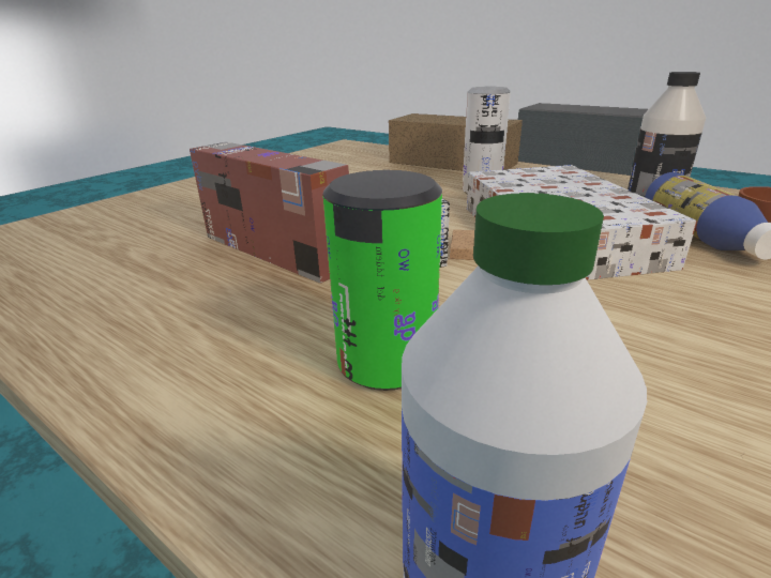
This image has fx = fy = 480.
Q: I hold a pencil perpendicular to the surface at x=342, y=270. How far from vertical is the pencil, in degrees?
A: 90
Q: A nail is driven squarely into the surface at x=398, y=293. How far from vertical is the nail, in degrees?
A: 90
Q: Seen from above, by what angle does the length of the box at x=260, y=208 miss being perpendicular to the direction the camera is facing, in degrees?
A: 40
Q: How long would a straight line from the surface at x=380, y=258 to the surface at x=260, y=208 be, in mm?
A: 231
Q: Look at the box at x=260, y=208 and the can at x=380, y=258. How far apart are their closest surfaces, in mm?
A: 98
